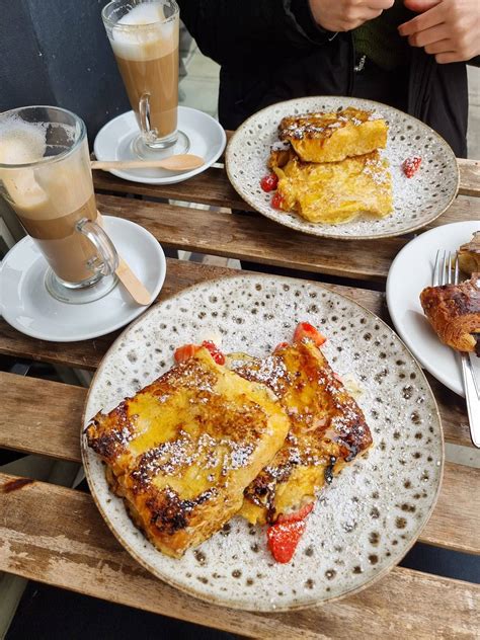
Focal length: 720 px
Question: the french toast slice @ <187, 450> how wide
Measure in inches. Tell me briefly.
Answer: Edge to edge, the french toast slice @ <187, 450> spans 4 inches.

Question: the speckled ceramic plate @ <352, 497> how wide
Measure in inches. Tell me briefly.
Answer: Edge to edge, the speckled ceramic plate @ <352, 497> spans 10 inches.

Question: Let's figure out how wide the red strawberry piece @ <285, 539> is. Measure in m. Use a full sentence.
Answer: The estimated width of the red strawberry piece @ <285, 539> is 0.03 meters.

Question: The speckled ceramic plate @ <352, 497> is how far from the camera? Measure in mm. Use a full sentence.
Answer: The z-distance from the camera to the speckled ceramic plate @ <352, 497> is 515 millimeters.

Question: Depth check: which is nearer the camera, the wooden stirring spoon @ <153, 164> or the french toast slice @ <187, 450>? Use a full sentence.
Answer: For the wooden stirring spoon @ <153, 164> versus the french toast slice @ <187, 450>, closer to the camera is the french toast slice.

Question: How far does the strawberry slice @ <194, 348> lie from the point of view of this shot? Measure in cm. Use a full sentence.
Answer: The camera sees the strawberry slice @ <194, 348> at a depth of 58 centimeters.

